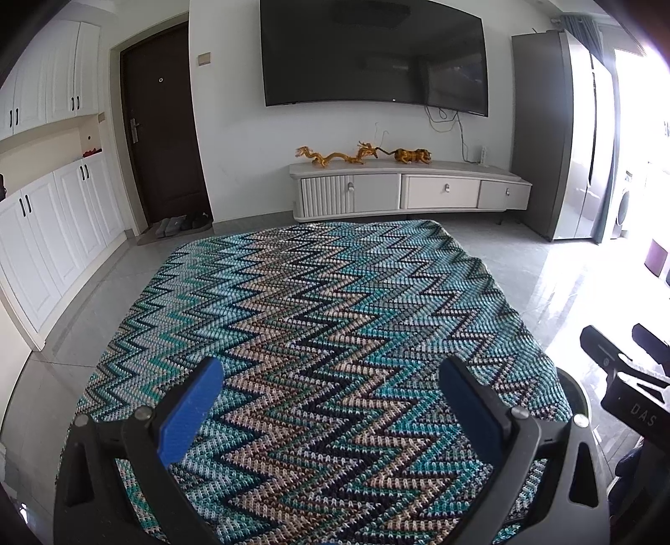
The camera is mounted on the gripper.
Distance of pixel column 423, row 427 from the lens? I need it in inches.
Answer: 7.3 in
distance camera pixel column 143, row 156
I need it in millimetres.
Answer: 1710 mm
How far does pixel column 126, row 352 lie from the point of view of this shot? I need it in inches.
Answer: 10.3 in
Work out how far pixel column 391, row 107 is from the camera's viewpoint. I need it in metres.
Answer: 1.364 m
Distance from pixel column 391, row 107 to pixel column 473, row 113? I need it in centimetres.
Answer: 64.6 cm
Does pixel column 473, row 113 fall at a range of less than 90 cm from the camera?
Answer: No
